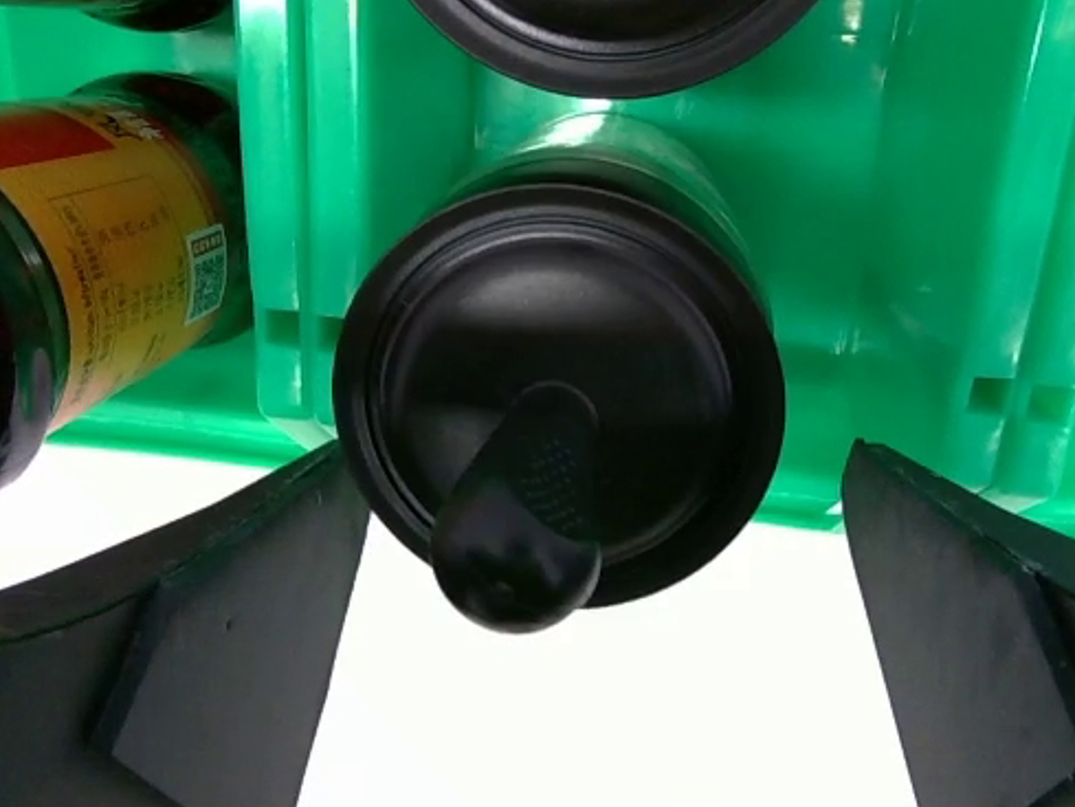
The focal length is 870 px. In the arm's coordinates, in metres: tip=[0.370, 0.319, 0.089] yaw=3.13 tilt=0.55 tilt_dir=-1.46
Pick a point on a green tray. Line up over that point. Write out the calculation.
Green tray: at (1016, 183)
Going straight down, the gripper lands at: (601, 461)
Gap right in the picture: about 0.064 m
Gap up in the picture: about 0.047 m
Picture right, in the arm's axes = (cos(yaw), sin(yaw)) = (cos(3.13), sin(3.13)) = (-1.000, 0.012)
Picture up, in the arm's axes = (-sin(yaw), cos(yaw)) = (-0.012, -1.000)
Move = gap right * picture right + gap up * picture up = 0.064 * (-1.000, 0.012) + 0.047 * (-0.012, -1.000) = (-0.065, -0.046) m
Target = tip + move = (0.370, 0.319) + (-0.065, -0.046) = (0.305, 0.273) m
Length of the move = sqrt((-0.065)^2 + (-0.046)^2) = 0.080 m
Already lined up (within 0.02 m)? 0.080 >= 0.02, so no
